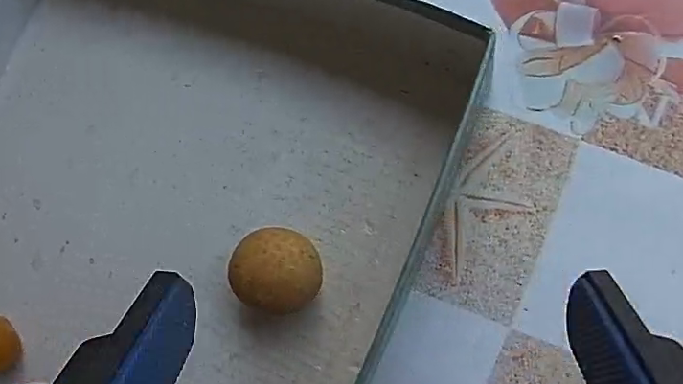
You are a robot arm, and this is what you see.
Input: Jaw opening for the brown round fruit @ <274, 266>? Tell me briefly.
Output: Around 28 mm, I'd say.
